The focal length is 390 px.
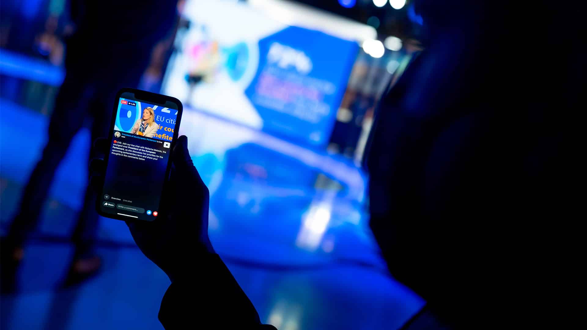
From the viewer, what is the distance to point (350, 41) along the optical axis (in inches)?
138

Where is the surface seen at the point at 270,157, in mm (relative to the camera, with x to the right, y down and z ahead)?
(-162, -52, 2715)

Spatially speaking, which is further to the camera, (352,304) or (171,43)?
(352,304)

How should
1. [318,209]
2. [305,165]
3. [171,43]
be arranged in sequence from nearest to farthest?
[171,43] < [318,209] < [305,165]

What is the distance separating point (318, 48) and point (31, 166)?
2.82 meters

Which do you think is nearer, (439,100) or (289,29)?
(439,100)

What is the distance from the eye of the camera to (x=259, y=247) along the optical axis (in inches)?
44.5

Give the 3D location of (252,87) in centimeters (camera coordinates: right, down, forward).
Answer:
(-34, -63, 322)

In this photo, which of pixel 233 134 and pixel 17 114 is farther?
pixel 233 134

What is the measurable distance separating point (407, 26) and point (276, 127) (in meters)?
2.30

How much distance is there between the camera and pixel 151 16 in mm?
426

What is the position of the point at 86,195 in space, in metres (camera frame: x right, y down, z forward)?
(-0.24, 0.03, 0.45)

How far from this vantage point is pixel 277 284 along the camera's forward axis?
0.88m

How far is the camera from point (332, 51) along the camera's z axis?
11.5 feet

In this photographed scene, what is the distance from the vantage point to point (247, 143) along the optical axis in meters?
2.49

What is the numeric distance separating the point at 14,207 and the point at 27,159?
43 cm

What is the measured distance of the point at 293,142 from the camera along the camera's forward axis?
11.6ft

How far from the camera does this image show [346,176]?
2908 millimetres

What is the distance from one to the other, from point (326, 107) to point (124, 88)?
10.6 feet

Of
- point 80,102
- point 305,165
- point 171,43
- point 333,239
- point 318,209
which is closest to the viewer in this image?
point 80,102

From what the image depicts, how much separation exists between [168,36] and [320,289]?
678 millimetres

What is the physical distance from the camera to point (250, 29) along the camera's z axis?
2992 millimetres

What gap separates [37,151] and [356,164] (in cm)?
243
